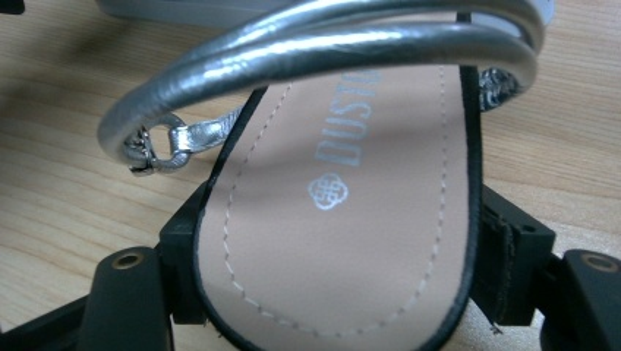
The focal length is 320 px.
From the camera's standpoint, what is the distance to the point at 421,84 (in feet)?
0.219

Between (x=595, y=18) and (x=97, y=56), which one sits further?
(x=97, y=56)

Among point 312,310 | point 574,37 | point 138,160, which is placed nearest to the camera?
point 312,310

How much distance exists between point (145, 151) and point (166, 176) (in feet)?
0.174

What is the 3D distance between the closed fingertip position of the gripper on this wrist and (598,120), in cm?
10.3

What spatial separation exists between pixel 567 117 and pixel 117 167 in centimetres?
17.9

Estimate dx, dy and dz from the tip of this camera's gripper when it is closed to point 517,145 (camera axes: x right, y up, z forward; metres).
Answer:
(0.068, 0.018, 0.005)

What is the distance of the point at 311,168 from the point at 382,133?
0.015 m

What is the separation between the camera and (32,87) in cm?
16.0

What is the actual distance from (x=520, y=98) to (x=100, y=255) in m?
0.172

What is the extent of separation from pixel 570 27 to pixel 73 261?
225 mm

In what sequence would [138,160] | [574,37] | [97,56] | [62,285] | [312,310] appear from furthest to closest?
[97,56] → [574,37] → [62,285] → [138,160] → [312,310]

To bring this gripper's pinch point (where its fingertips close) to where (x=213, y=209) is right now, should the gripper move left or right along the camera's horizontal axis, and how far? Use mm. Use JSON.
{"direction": "left", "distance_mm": 26}

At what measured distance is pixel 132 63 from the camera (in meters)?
0.160

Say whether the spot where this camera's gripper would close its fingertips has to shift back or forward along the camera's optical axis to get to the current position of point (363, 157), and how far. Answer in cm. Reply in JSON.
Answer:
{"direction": "back", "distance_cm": 5.5}

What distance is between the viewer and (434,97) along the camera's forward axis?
0.212 feet

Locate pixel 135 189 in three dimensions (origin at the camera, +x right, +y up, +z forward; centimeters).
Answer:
(-6.9, -0.6, 12.6)

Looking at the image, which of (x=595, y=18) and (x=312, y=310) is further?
(x=595, y=18)

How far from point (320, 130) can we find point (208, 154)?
81 millimetres

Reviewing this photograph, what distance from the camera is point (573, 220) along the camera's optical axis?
0.103 m

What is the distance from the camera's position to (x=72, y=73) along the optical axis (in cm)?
16.1

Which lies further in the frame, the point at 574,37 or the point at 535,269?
the point at 574,37

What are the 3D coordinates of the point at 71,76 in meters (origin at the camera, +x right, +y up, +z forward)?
(-0.121, 0.050, 0.160)

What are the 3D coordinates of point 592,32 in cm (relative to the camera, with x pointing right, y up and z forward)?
(12.3, 6.2, 13.8)

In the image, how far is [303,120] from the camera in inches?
2.49

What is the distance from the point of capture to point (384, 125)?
0.061 m

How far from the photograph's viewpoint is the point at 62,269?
0.373ft
